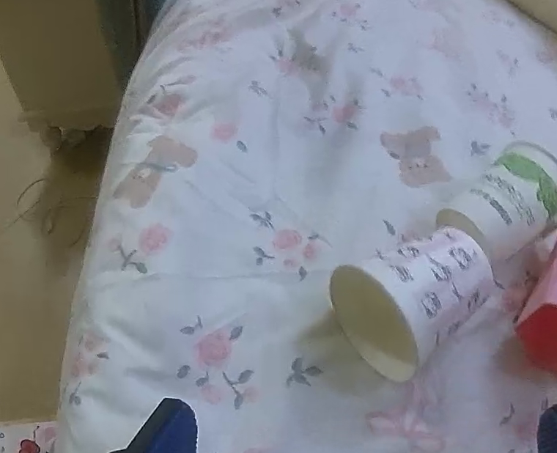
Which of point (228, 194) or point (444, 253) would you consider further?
point (228, 194)

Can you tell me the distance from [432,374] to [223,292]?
132mm

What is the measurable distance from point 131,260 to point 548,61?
19.76 inches

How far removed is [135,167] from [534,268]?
293 millimetres

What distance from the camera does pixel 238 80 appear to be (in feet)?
1.206

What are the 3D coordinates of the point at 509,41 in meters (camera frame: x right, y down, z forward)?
(0.265, -0.234, 0.462)

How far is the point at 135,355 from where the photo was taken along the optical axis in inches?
9.03

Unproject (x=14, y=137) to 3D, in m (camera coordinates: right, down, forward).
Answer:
(-0.702, -0.248, 1.026)

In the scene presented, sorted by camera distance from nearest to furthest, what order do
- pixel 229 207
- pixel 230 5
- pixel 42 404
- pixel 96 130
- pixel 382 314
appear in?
pixel 382 314 < pixel 229 207 < pixel 230 5 < pixel 42 404 < pixel 96 130

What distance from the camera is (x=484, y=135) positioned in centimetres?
36.2

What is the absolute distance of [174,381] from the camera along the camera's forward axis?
0.227 meters

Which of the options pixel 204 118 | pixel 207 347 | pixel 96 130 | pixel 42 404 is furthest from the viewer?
pixel 96 130

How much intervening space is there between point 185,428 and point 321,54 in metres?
0.373

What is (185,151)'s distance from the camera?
1.019 ft

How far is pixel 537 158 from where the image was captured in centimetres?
25.9

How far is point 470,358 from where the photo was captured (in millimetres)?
247

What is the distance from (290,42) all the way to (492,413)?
14.32 inches

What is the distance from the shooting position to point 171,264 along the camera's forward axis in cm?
26.2

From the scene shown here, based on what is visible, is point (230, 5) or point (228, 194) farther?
point (230, 5)

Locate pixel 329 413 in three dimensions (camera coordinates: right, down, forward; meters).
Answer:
(0.025, 0.099, 0.224)

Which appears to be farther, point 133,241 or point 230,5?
point 230,5

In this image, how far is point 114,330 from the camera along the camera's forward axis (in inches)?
9.30

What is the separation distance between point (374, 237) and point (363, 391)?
10.5 centimetres
